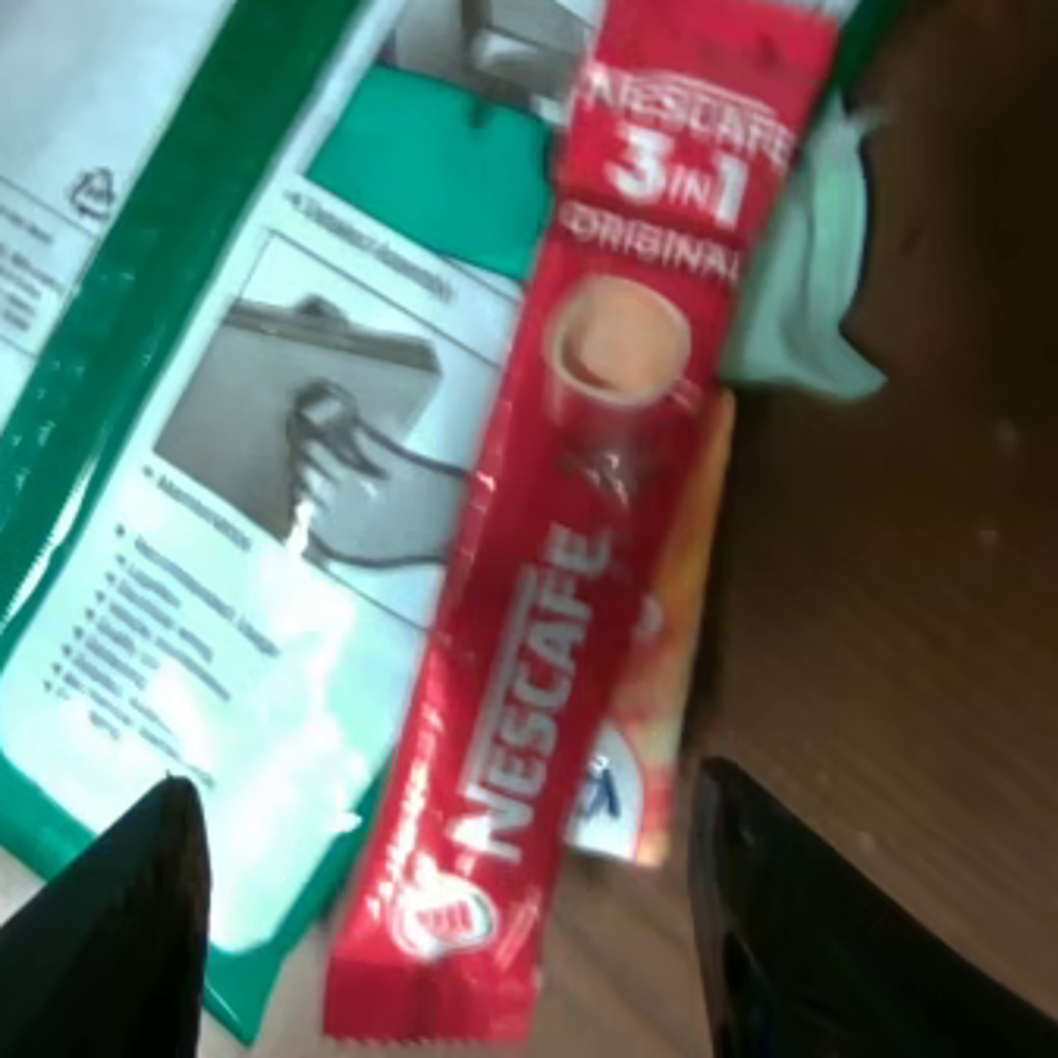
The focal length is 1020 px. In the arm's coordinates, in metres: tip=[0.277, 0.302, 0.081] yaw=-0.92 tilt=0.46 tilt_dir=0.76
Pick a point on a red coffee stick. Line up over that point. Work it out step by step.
Red coffee stick: at (550, 557)
Going straight down, the gripper lands at: (445, 749)
Gap right in the image ≈ 0.015 m
Gap up in the image ≈ 0.026 m
Image right, in the arm's axes = (cos(yaw), sin(yaw)) = (cos(-0.92), sin(-0.92)) = (0.606, -0.796)
Image up, in the arm's axes = (-sin(yaw), cos(yaw)) = (0.796, 0.606)
Move = gap right × image right + gap up × image up = 0.015 × (0.606, -0.796) + 0.026 × (0.796, 0.606) = (0.030, 0.004) m
Target = tip + move = (0.277, 0.302) + (0.030, 0.004) = (0.307, 0.306) m
Length of the move = √(0.030² + 0.004²) = 0.030 m
Already lined up (within 0.02 m)? 0.030 ≥ 0.02, so no
